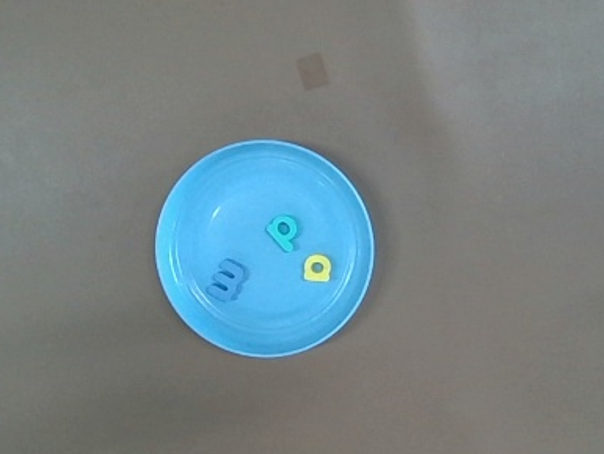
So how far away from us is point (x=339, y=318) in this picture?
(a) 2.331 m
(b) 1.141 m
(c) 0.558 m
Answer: c
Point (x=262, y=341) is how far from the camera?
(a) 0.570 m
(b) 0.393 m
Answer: a
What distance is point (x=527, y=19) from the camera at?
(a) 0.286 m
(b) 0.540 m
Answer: b
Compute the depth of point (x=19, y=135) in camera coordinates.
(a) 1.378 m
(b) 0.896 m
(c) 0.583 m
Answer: c
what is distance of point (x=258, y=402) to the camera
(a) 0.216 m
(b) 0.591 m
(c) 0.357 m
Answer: b
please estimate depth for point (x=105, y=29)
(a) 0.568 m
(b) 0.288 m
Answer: a
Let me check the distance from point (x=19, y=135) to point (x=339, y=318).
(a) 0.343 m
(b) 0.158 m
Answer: a
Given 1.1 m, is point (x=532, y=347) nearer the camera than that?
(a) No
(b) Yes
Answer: b
